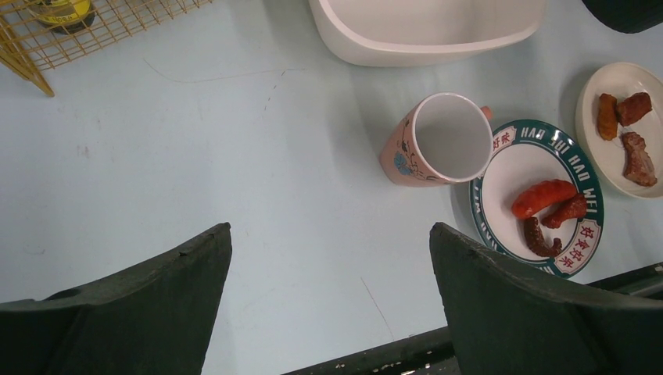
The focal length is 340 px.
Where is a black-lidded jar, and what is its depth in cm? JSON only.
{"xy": [629, 16], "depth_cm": 49.1}
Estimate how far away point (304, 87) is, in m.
0.373
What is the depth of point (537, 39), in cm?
47.6
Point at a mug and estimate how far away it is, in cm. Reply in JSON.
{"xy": [438, 148], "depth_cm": 36.5}
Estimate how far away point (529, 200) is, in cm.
39.4
